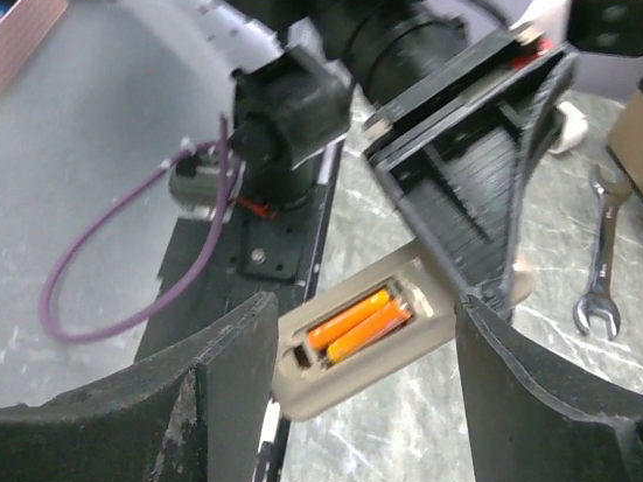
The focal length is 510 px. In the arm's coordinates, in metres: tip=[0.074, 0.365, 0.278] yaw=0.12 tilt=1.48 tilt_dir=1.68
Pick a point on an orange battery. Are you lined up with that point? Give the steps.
Orange battery: pixel (328, 332)
Where the gripper would land, going straight down: (336, 405)
Error right in the picture ≈ -0.006 m
Error up in the picture ≈ 0.028 m
Picture right, in the arm's axes = (cos(yaw), sin(yaw)) = (cos(0.12), sin(0.12)) = (0.993, 0.120)
Picture up, in the arm's axes = (-sin(yaw), cos(yaw)) = (-0.120, 0.993)
Move = error right * picture right + error up * picture up = -0.006 * (0.993, 0.120) + 0.028 * (-0.120, 0.993) = (-0.009, 0.027) m
New position = tip + move = (0.074, 0.365) + (-0.009, 0.027) = (0.065, 0.392) m
Distance to move = sqrt((-0.009)^2 + 0.027^2) = 0.028 m
Lined up (within 0.02 m)? 0.028 >= 0.02, so no
